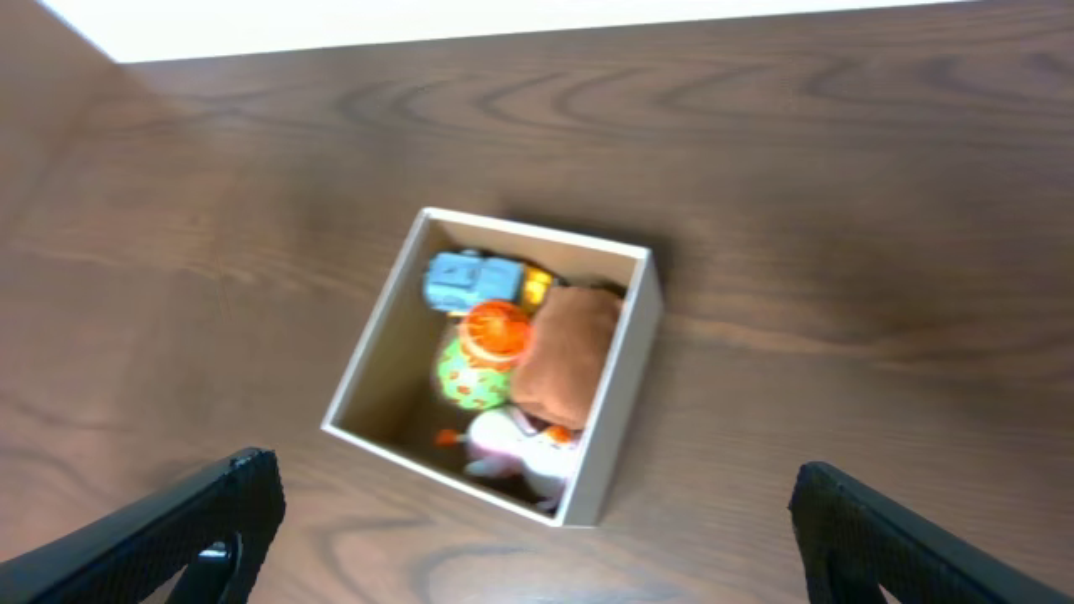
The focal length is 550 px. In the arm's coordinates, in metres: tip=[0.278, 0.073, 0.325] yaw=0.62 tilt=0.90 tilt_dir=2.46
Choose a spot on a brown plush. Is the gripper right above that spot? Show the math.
Brown plush: pixel (561, 363)
Going straight down, the gripper lands at: (686, 537)
Error right in the picture ≈ -0.064 m
Error up in the picture ≈ 0.107 m
Picture right, in the arm's axes = (cos(yaw), sin(yaw)) = (cos(0.62), sin(0.62)) = (0.814, 0.581)
Picture up, in the arm's axes = (-sin(yaw), cos(yaw)) = (-0.581, 0.814)
Move = error right × picture right + error up × picture up = -0.064 × (0.814, 0.581) + 0.107 × (-0.581, 0.814) = (-0.114, 0.050) m
New position = tip + move = (0.278, 0.073) + (-0.114, 0.050) = (0.164, 0.123) m
Length of the move = √((-0.114)² + 0.050²) = 0.124 m
Lined up (within 0.02 m)? 0.124 ≥ 0.02, so no
